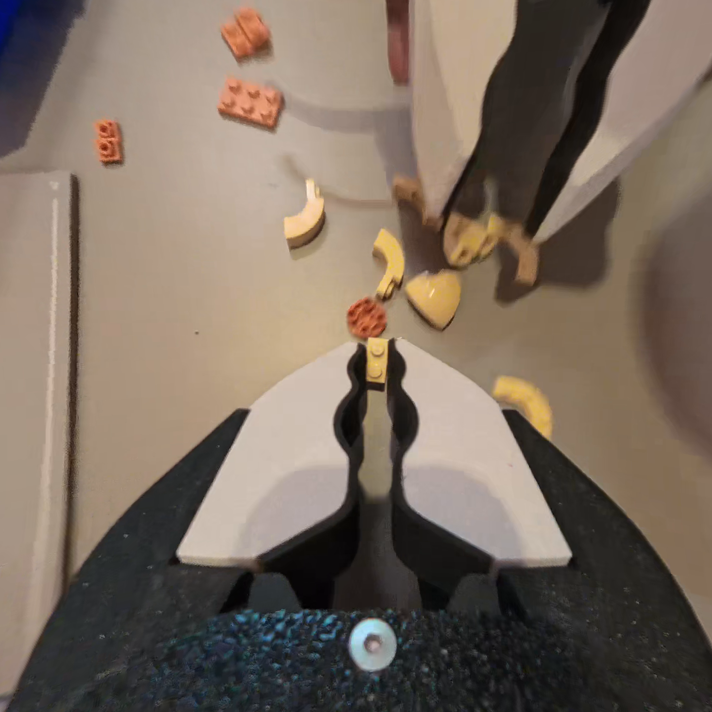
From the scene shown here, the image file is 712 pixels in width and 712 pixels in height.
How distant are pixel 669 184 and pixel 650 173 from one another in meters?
0.010

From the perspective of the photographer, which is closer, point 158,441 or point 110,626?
point 110,626

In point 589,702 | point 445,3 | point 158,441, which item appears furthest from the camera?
point 158,441

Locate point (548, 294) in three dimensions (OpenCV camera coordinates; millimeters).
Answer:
(82, -25, 162)

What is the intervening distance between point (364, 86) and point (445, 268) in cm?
9.1

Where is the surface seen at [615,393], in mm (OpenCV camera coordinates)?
(106, 16, 153)

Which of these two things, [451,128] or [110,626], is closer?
[110,626]

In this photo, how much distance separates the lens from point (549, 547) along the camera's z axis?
61mm

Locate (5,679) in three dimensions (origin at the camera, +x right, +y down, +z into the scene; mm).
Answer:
(-108, 101, 122)

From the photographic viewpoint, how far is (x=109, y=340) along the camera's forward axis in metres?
0.154

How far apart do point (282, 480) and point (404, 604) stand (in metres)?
0.092

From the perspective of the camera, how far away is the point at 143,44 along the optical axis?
0.183 meters

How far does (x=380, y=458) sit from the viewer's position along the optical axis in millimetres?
146

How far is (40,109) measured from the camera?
0.175 m

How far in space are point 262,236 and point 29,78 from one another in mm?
117

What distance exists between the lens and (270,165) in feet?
0.565

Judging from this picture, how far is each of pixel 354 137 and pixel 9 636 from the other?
21.9 cm

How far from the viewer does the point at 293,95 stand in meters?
0.180

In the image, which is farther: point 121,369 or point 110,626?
point 121,369

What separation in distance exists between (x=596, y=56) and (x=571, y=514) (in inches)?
4.60

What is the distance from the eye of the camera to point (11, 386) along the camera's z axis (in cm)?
14.6

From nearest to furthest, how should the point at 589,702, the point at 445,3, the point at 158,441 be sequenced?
the point at 589,702
the point at 445,3
the point at 158,441

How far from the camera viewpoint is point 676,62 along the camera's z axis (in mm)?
94
